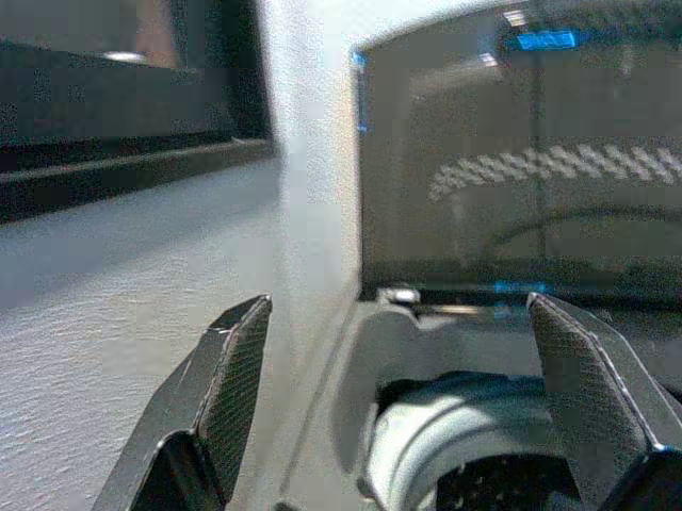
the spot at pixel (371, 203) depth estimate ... 484 millimeters
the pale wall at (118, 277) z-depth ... 369 millimeters
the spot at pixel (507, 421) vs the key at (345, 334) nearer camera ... key not visible
